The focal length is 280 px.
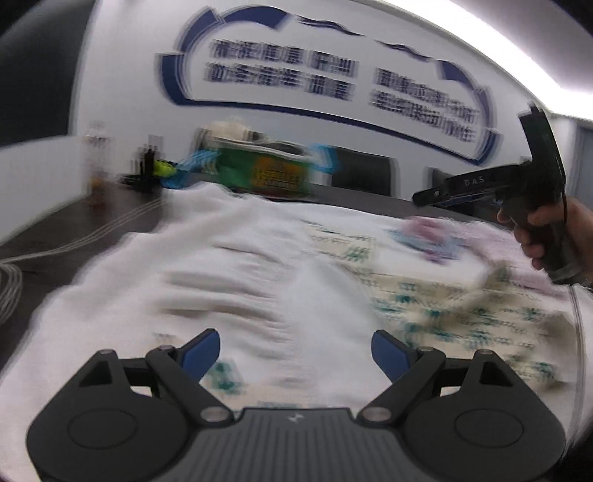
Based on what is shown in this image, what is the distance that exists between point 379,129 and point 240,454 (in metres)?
3.010

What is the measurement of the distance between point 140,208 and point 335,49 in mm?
2650

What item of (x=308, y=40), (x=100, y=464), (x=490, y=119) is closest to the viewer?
(x=100, y=464)

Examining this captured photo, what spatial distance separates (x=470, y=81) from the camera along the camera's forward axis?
225.8 centimetres

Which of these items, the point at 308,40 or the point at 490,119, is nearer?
the point at 308,40

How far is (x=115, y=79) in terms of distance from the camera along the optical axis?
6.060 feet

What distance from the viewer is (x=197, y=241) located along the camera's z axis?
38.0 cm

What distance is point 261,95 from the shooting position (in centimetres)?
224.0

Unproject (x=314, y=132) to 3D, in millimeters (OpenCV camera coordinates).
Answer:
(172, -1332, 2477)

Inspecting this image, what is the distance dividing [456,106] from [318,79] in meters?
1.668

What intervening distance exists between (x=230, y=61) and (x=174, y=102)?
67.3cm

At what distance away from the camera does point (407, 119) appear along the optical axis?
8.148 ft

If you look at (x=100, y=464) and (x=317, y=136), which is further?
(x=317, y=136)

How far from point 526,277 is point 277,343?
1.845 ft

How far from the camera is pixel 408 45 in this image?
2.065 meters

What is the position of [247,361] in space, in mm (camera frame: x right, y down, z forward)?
(-39, 73, 207)

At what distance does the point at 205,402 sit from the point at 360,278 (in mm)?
333

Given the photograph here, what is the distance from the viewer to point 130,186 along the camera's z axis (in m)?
0.717

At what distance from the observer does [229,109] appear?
7.426 feet

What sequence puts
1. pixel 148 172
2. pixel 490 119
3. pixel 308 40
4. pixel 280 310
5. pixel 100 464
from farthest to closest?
pixel 490 119
pixel 308 40
pixel 148 172
pixel 280 310
pixel 100 464

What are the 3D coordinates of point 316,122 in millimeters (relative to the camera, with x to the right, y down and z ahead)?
(190, -1433, 2429)

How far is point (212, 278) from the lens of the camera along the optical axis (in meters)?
0.307
